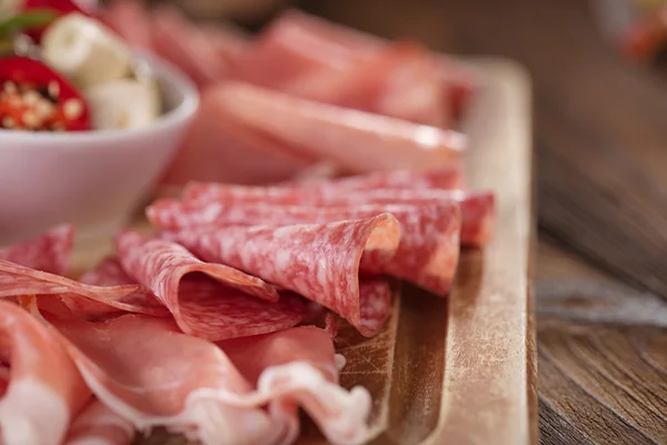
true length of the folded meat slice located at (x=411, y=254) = 7.7 cm
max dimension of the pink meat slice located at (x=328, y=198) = 8.3 cm
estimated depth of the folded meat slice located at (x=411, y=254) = 31.5 cm
